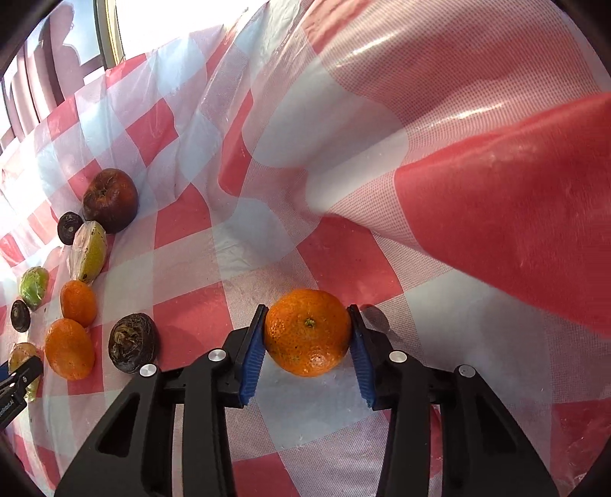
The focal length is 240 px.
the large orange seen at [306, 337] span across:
3.8 cm
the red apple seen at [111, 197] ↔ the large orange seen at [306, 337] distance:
21.9 cm
